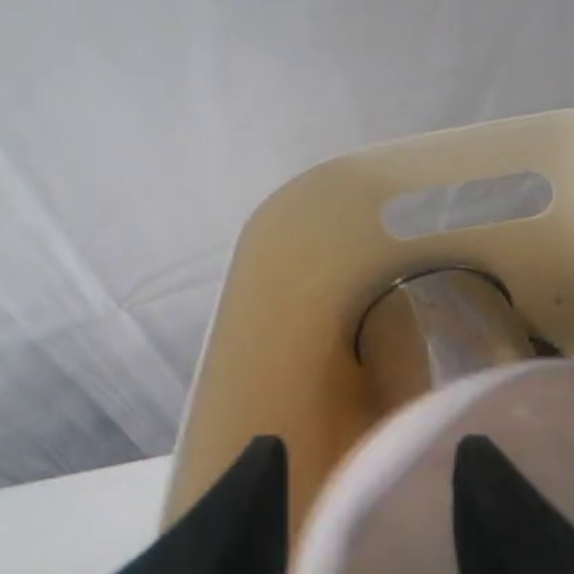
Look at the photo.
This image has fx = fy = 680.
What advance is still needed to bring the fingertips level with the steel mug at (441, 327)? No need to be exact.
~19cm.
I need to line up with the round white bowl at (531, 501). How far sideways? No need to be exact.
Right: 2cm.
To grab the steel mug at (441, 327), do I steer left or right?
Right.
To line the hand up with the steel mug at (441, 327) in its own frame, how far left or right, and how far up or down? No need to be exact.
Right: 3cm; down: 5cm.
